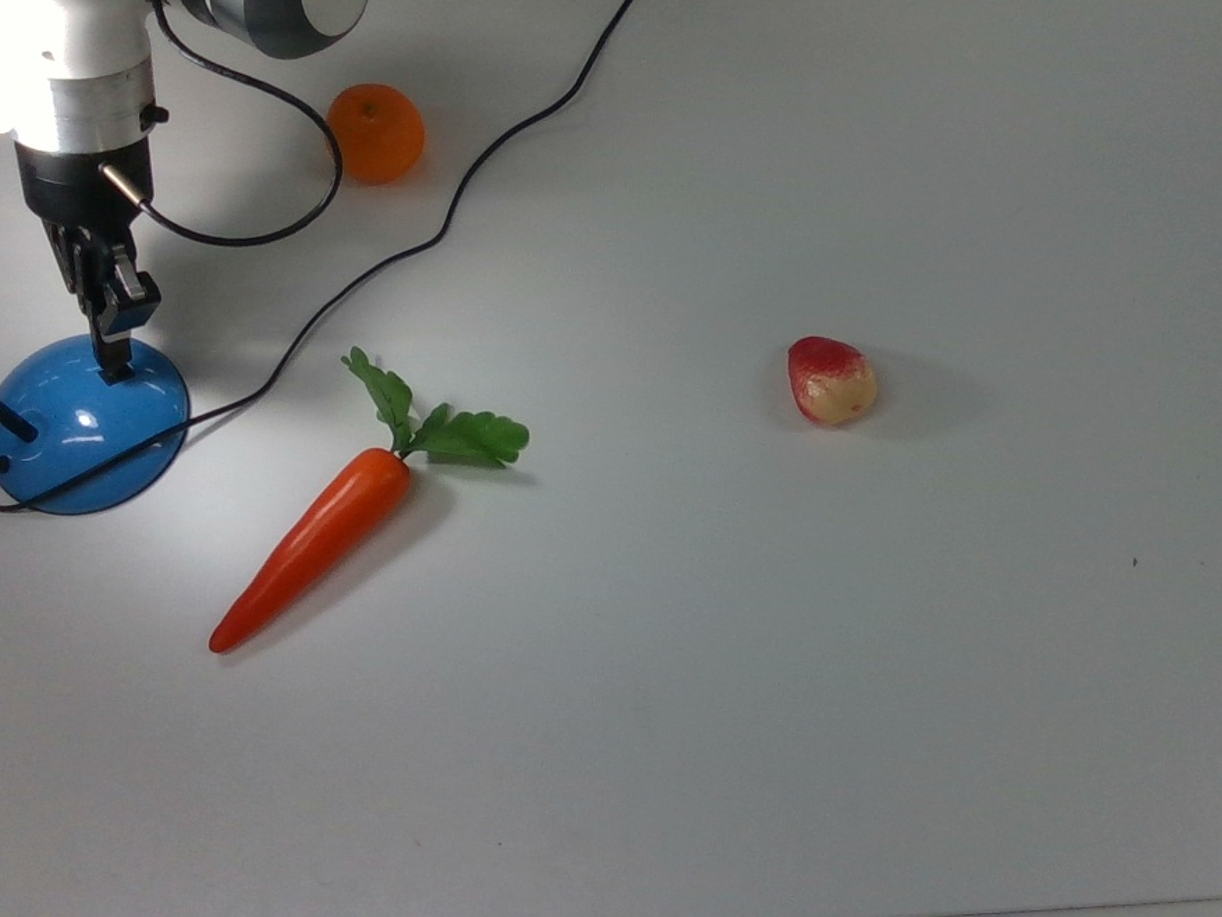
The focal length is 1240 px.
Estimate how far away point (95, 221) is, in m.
0.755
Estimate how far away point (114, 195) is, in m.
0.752
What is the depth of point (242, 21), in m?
0.710
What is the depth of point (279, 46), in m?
0.727
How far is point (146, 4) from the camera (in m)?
0.740
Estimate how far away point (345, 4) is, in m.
0.726
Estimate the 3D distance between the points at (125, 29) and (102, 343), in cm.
23.6
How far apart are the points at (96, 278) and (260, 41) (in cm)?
20.0
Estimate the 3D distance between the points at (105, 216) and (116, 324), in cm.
7.6
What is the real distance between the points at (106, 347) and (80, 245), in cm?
8.9
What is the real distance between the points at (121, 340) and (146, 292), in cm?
8.0
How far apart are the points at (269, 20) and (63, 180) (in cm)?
16.0
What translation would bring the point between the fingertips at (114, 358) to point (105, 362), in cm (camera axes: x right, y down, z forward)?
-0.2, 0.3, -1.1
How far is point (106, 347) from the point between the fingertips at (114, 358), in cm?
2.0
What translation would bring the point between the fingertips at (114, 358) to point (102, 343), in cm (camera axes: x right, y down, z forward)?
0.1, -0.9, -2.1
